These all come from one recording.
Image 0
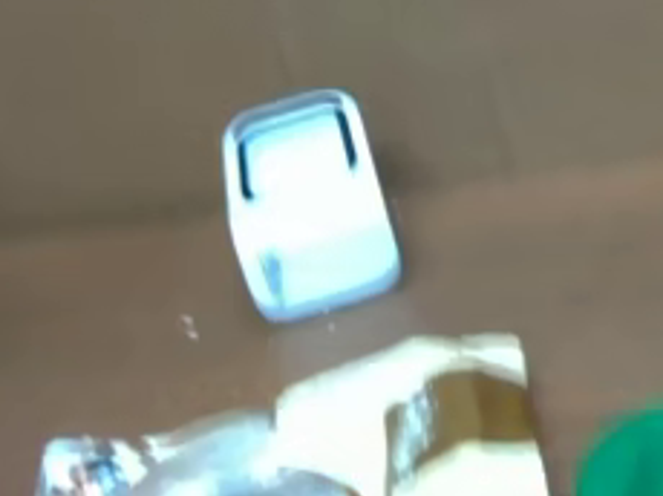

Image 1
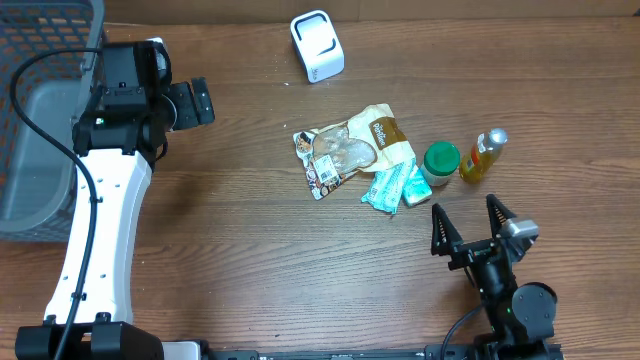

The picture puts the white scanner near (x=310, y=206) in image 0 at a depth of 54 cm.
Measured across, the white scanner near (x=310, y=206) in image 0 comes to 9 cm.
